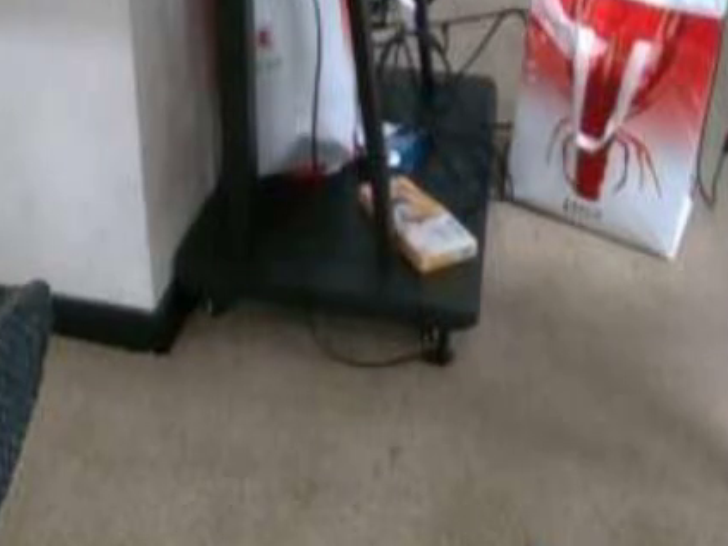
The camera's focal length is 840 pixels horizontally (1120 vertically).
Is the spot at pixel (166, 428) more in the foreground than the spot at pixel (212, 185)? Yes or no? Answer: yes
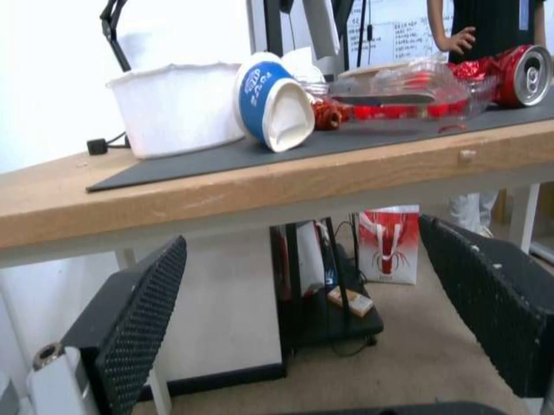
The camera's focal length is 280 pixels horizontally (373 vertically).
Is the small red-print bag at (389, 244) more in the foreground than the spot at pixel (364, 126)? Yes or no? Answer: no
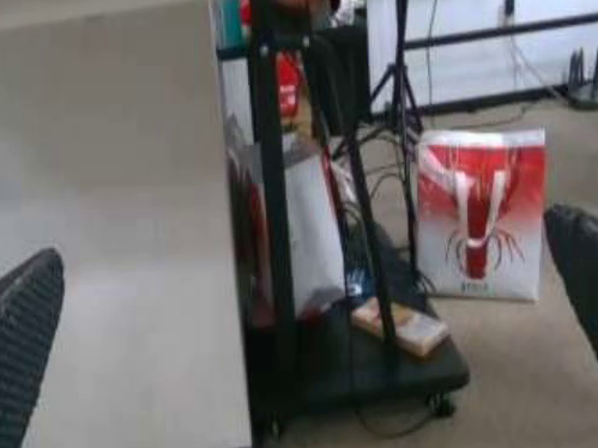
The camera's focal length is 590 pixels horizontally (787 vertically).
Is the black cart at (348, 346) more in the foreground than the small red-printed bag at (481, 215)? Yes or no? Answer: yes
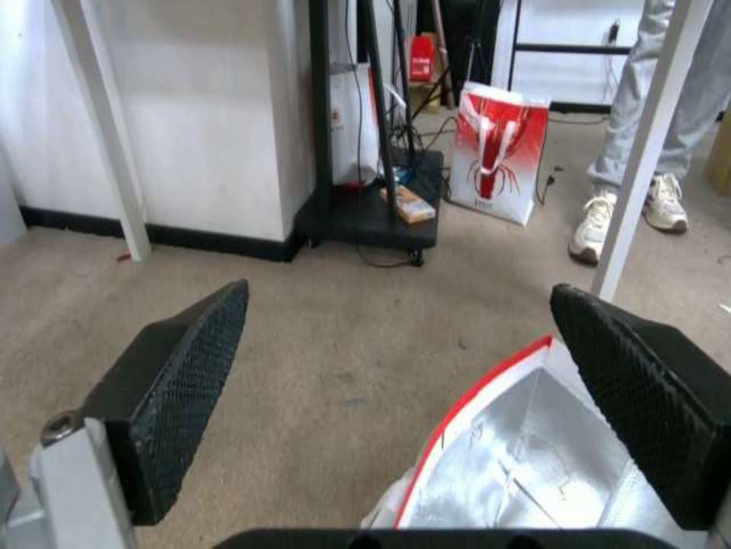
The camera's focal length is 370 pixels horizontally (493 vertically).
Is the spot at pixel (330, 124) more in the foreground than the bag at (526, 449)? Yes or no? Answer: no
